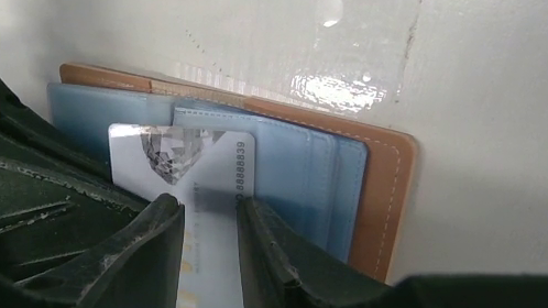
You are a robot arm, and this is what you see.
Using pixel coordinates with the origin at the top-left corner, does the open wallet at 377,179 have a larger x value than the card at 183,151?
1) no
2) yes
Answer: 2
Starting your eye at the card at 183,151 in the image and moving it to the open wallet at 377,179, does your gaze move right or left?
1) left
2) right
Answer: 2
